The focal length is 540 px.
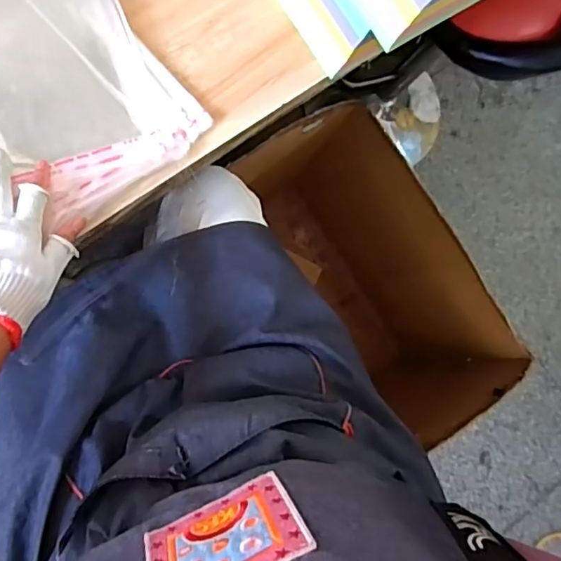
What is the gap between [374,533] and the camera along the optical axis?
253 millimetres

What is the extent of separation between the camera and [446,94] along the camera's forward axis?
1554 millimetres

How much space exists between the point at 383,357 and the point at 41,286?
1.13m

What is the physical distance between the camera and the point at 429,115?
1.72m

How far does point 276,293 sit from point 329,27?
278 mm

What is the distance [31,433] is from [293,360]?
266 mm

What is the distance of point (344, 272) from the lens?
141.8cm

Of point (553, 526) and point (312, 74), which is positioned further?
point (553, 526)

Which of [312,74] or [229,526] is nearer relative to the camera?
[229,526]

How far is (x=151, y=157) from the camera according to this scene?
52.1cm

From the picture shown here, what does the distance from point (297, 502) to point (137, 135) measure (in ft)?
1.26

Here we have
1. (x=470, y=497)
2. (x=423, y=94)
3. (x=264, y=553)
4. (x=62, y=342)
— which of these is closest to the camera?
(x=264, y=553)

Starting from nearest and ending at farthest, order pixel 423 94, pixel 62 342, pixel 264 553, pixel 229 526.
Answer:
pixel 264 553 < pixel 229 526 < pixel 62 342 < pixel 423 94

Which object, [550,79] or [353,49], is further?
[550,79]

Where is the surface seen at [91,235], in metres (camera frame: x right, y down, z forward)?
(-0.193, -0.046, 0.523)

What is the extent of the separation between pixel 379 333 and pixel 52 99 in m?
1.09

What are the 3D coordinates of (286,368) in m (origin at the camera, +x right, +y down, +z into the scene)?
(0.003, 0.087, 0.546)

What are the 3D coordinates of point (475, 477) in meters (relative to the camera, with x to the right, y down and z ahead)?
(0.485, 0.501, 1.475)

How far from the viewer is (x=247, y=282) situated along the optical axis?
576 mm

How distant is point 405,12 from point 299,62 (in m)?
0.15

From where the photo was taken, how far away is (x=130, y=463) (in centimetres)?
42.2

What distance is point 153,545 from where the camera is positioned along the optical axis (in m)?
0.29

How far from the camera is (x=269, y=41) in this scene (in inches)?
22.85
